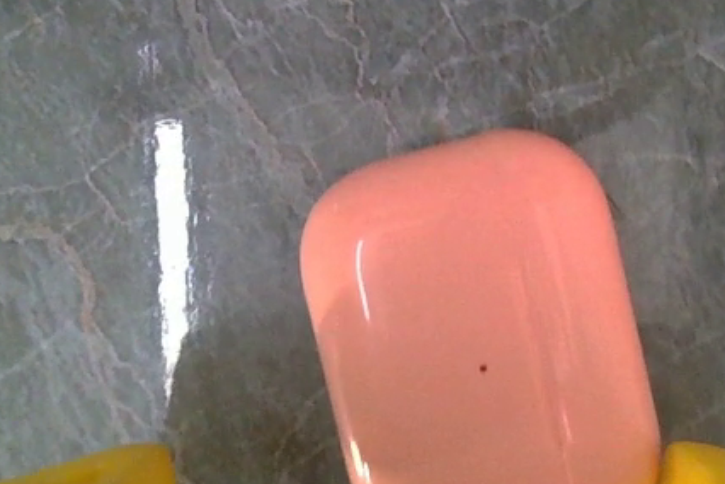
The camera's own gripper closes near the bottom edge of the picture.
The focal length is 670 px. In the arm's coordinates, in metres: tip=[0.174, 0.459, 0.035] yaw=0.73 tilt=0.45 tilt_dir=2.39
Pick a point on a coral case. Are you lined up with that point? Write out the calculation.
Coral case: pixel (479, 341)
Where the gripper would land: (416, 475)
Error right in the image ≈ 0.008 m
Error up in the image ≈ 0.020 m
Image right, in the arm's axes = (cos(yaw), sin(yaw)) = (cos(0.73), sin(0.73)) = (0.745, 0.667)
Image up, in the arm's axes = (-sin(yaw), cos(yaw)) = (-0.667, 0.745)
Move = error right × image right + error up × image up = 0.008 × (0.745, 0.667) + 0.020 × (-0.667, 0.745) = (-0.007, 0.020) m
Target = tip + move = (0.174, 0.459) + (-0.007, 0.020) = (0.167, 0.479) m
Length of the move = √((-0.007)² + 0.020²) = 0.021 m
Lined up (within 0.02 m)? 0.021 ≥ 0.02, so no
